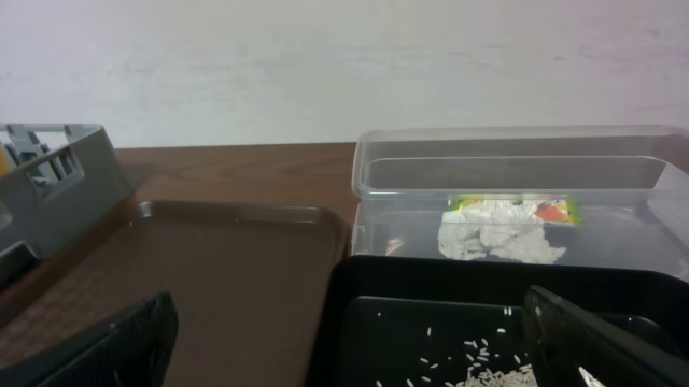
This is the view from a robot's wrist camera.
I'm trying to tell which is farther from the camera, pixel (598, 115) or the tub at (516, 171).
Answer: Pixel (598, 115).
